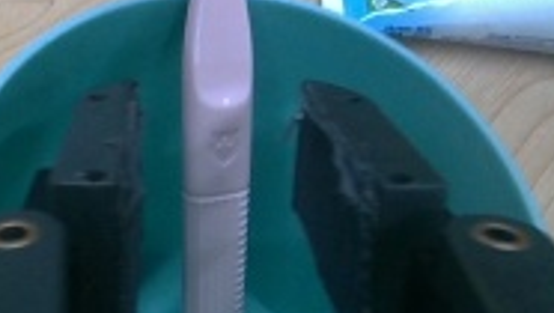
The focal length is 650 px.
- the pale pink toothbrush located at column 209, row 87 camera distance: 95 millimetres
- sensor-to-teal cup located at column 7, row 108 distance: 92 millimetres
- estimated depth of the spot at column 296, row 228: 155 millimetres
